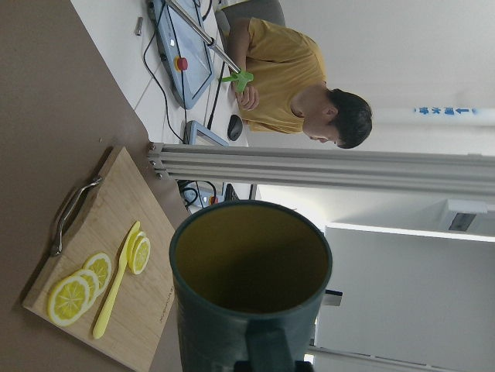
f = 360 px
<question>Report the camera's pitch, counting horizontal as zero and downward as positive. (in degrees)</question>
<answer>15</answer>
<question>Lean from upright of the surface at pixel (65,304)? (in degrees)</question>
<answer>84</answer>
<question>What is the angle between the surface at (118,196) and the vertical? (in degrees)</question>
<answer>89</answer>
